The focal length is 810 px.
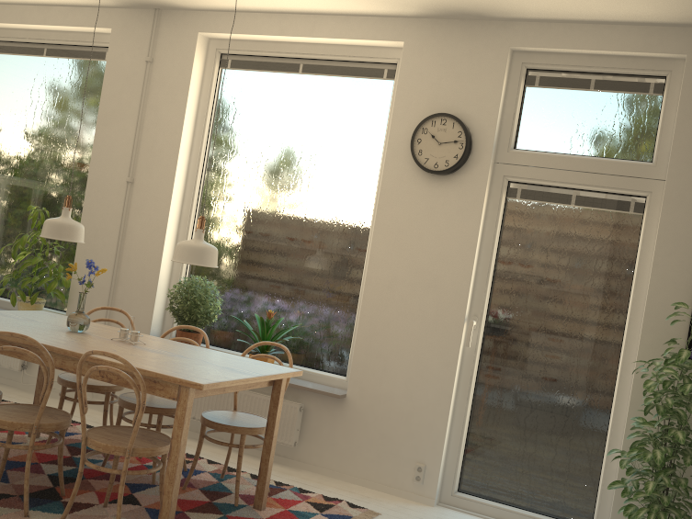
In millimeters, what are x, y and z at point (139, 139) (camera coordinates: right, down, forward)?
(-1476, -860, 5870)

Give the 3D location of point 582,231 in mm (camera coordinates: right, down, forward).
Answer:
(1357, -164, 4647)

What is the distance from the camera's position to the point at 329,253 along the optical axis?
5378 millimetres

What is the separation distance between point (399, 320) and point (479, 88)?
1.47 metres

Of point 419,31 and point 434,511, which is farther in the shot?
point 419,31

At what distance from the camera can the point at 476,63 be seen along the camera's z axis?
485 centimetres

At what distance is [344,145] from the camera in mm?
5382

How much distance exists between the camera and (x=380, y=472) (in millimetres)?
4945

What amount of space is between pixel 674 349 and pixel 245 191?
9.74ft

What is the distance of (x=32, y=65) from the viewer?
6.58 metres

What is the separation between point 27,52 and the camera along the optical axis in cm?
662

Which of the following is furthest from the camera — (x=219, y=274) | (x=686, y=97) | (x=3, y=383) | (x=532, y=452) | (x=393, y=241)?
(x=3, y=383)

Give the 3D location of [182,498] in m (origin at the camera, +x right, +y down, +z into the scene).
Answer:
(-0.84, 1.23, 4.23)

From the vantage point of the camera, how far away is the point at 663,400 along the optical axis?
396 cm

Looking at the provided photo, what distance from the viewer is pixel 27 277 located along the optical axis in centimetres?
597

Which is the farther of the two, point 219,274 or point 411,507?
point 219,274

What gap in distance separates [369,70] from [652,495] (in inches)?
121

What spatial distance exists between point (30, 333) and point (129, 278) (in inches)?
71.8

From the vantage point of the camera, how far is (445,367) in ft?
15.8

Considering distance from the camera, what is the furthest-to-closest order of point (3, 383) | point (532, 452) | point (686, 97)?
1. point (3, 383)
2. point (532, 452)
3. point (686, 97)

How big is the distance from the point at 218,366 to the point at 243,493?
94cm

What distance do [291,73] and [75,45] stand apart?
76.8 inches
